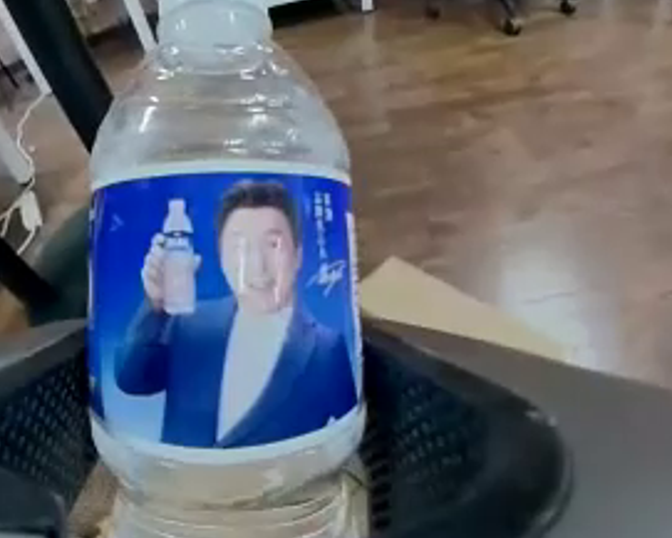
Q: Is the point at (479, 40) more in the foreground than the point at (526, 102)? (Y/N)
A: N
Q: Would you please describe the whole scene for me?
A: A clear plastic bottle stands in the foreground, with a label showing a person in a jacket holding up a bottle. Dark perforated plastic sides can be seen around its lower part, and a flat tan item lies behind it. In the background there is a shiny wood-look floor, with some caster wheels near the top and a white cable at the left.
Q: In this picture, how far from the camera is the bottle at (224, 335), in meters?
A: 0.059 m
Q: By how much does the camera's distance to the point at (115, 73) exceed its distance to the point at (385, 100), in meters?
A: 0.401 m
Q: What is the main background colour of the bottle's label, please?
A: The label's background is mainly blue.
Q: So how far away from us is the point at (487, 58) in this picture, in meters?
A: 1.184 m
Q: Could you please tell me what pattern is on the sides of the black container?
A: Rows of small holes
